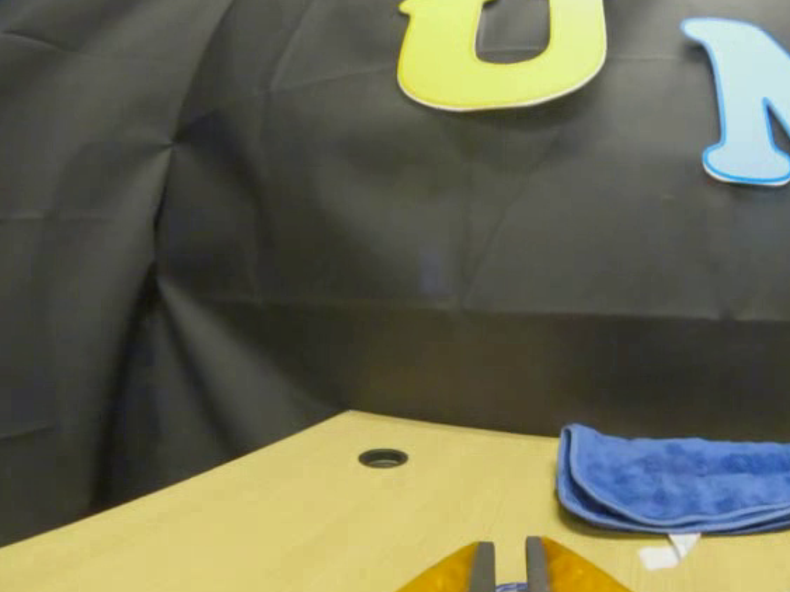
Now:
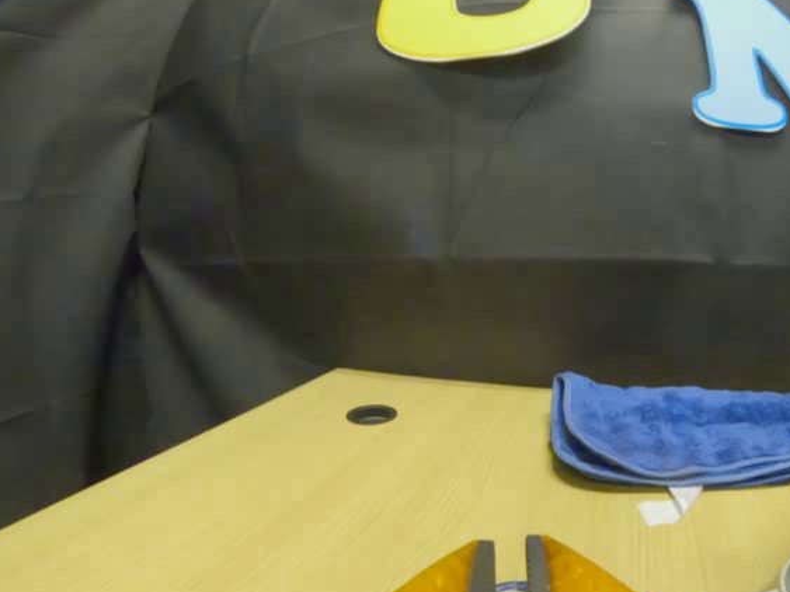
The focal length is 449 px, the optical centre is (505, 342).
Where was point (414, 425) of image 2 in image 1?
[425, 470]
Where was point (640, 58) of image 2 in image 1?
[653, 108]
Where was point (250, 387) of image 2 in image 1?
[263, 425]
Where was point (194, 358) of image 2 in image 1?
[208, 392]
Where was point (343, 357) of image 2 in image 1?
[356, 400]
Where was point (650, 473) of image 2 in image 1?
[651, 521]
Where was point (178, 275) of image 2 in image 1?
[195, 309]
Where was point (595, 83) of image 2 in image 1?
[609, 135]
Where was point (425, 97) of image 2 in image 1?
[444, 145]
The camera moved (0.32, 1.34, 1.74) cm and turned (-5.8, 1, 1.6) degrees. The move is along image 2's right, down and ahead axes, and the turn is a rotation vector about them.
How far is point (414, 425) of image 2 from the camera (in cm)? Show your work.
In image 1: (425, 470)
Lens distortion: too large to triangulate
Depth by eye ≈ 47.8 cm
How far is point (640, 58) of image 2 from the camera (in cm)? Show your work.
In image 1: (653, 108)
Lens distortion: too large to triangulate
Depth by eye ≈ 45.6 cm
